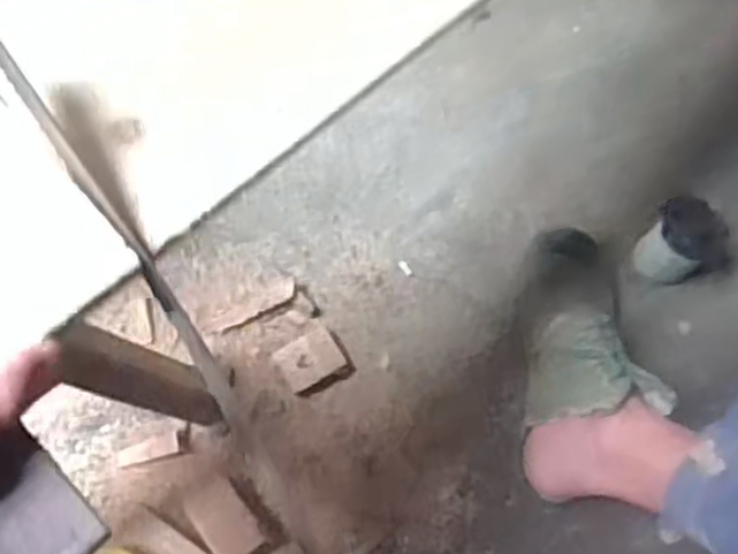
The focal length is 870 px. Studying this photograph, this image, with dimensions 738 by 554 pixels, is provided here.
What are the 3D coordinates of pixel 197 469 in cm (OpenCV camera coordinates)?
(-15.4, 17.2, 77.5)

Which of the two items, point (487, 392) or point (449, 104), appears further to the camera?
point (449, 104)

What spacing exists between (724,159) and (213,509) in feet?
2.072

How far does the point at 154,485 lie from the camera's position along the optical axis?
0.766m

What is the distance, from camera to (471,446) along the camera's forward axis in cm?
82.4

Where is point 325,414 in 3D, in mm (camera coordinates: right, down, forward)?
(-41, 127, 809)

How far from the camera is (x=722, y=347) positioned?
877mm

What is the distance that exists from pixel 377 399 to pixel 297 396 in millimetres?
76

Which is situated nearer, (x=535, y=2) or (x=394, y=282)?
(x=394, y=282)

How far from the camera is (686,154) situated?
935mm

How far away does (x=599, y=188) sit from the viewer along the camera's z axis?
3.041 feet

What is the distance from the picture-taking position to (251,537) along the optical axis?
76.0cm

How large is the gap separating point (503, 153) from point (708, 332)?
0.271 metres

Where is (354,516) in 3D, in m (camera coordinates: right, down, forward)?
(-0.014, 0.214, 0.782)

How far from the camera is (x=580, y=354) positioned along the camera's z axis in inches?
30.04

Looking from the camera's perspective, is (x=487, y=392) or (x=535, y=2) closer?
(x=487, y=392)

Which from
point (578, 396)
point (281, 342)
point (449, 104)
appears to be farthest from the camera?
point (449, 104)

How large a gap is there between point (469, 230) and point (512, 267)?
0.058 m

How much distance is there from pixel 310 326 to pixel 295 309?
2.2 cm

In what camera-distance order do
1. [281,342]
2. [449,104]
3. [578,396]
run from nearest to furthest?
[578,396]
[281,342]
[449,104]

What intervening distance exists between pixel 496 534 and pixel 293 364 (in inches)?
9.37

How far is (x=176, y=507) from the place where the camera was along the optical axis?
29.95 inches

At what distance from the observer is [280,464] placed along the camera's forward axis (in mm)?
790
